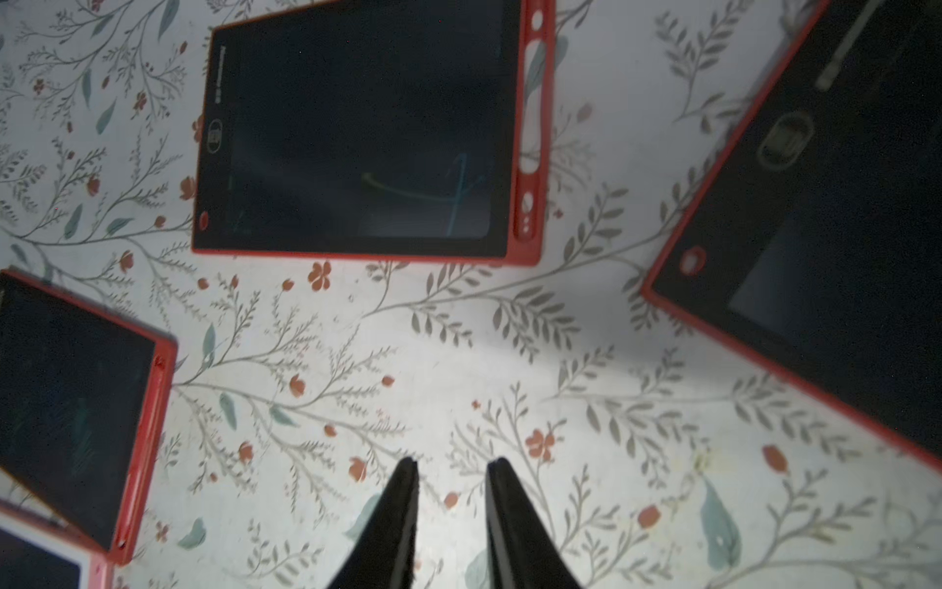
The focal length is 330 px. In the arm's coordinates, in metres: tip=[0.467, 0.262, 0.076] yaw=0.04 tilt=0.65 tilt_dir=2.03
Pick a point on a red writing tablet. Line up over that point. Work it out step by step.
Red writing tablet: at (378, 109)
Going straight down, the gripper lands at: (497, 423)
Gap right in the image ≈ -0.062 m
Gap up in the image ≈ 0.150 m
Image right, in the arm's axes = (cos(yaw), sin(yaw)) = (cos(0.04), sin(0.04)) = (0.999, 0.040)
Image up, in the arm's axes = (-sin(yaw), cos(yaw)) = (-0.040, 0.999)
Move = gap right × image right + gap up × image up = -0.062 × (0.999, 0.040) + 0.150 × (-0.040, 0.999) = (-0.068, 0.147) m
Target = tip + move = (0.467, 0.262) + (-0.068, 0.147) = (0.399, 0.409) m
Length of the move = √((-0.068)² + 0.147²) = 0.162 m
Lined up already (within 0.02 m)? 0.162 ≥ 0.02, so no
